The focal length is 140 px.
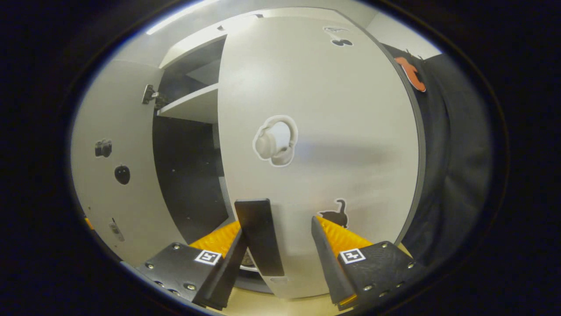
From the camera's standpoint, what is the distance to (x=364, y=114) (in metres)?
0.126

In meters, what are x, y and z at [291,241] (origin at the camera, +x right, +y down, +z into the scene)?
(0.014, 0.115, 0.153)

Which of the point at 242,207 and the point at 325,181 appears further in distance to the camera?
the point at 325,181

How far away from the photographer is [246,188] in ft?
0.492

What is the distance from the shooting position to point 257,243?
116 mm

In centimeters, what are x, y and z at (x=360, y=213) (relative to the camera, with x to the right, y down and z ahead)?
(9.4, 7.0, 13.9)

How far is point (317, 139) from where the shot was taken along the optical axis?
136 millimetres

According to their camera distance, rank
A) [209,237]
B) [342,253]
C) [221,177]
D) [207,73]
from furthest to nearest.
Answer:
[221,177] > [207,73] > [209,237] > [342,253]

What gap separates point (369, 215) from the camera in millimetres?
138

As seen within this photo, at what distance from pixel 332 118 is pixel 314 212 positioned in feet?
0.380

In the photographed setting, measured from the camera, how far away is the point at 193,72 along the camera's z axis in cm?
30.4

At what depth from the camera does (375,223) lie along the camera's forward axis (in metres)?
0.138

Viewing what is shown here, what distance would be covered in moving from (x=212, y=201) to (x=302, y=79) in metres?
0.521

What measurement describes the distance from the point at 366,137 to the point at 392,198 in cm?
9.5

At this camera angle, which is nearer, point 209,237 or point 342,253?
point 342,253

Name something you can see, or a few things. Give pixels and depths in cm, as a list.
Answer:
- white shelf (193, 105): 27.8 cm

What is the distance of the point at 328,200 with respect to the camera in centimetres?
14.2

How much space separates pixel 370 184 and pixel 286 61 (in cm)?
18.9
